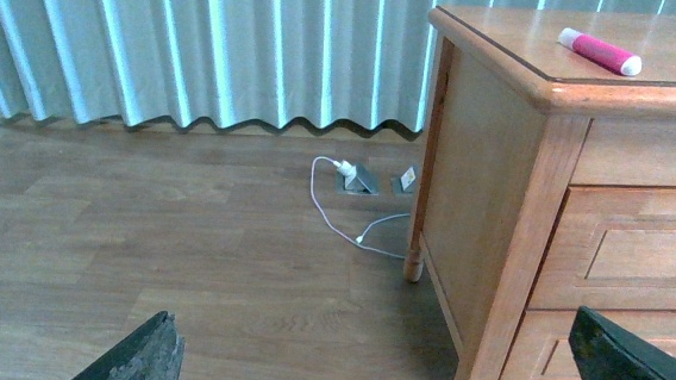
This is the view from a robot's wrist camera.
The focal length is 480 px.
- remaining TCP advance to the pink marker @ <615, 58>?
A. 155 mm B. 331 mm C. 706 mm D. 73 mm
- B
- The pink marker @ <615, 58> right of the gripper?
A. No B. Yes
- B
